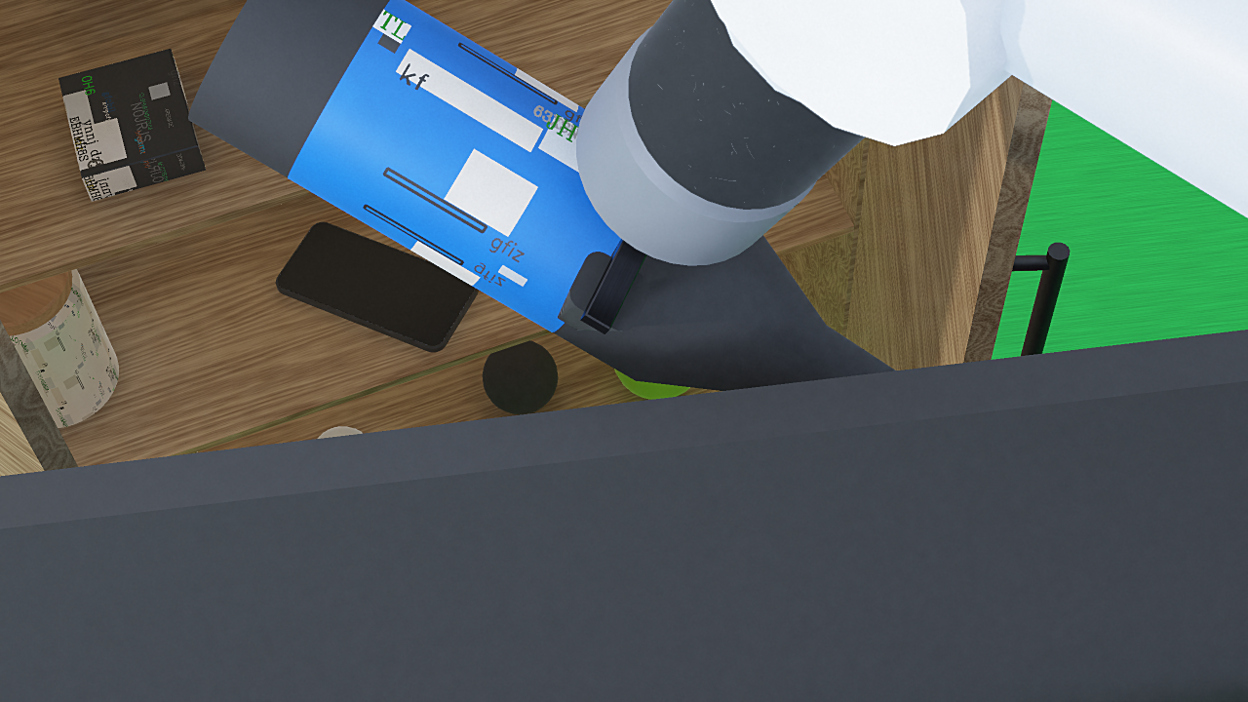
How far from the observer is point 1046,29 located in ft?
1.437

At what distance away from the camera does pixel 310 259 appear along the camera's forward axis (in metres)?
1.543

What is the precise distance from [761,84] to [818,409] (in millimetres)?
153

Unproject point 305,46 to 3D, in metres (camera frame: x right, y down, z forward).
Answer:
(-0.108, -0.103, 0.668)

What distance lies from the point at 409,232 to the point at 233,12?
0.719 meters

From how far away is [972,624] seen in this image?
31.57 inches

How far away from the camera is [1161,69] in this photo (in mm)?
416

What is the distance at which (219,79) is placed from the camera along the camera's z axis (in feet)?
2.200

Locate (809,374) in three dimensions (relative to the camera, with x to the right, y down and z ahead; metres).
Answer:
(0.068, 0.009, 0.723)

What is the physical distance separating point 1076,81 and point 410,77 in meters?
0.295

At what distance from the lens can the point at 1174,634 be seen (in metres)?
0.835

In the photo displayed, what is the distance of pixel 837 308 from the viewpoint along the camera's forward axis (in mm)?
1675

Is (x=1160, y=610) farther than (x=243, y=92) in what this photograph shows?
Yes

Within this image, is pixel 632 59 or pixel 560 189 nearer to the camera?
pixel 632 59

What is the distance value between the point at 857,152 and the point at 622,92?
2.949 feet

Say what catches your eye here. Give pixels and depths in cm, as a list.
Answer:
- bottle [490,187]: 68.0 cm

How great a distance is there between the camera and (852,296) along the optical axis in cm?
162.3

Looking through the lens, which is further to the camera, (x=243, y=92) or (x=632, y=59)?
(x=243, y=92)
